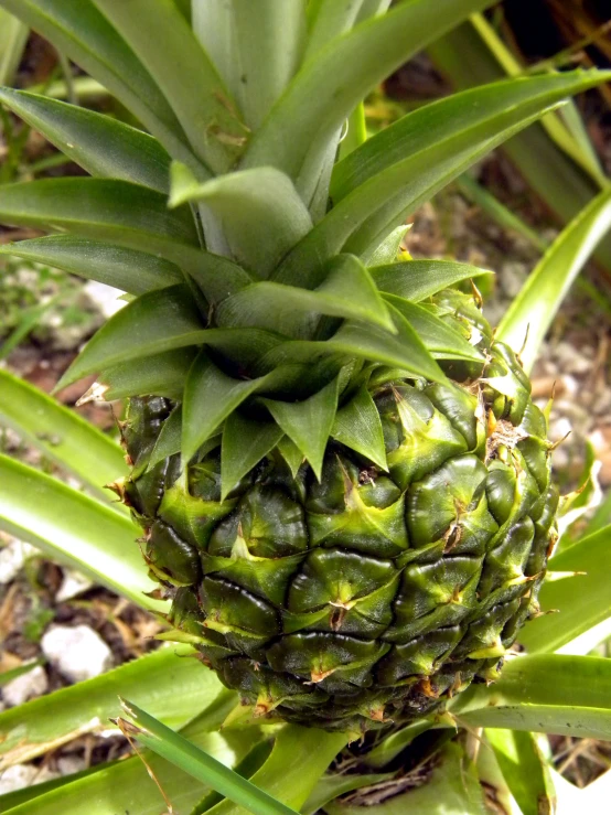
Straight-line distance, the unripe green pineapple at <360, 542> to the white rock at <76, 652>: 22.1 centimeters.
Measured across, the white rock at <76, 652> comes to 3.1 centimeters.
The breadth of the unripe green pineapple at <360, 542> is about 11.2 centimeters.
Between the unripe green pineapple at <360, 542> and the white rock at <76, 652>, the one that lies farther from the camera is the white rock.
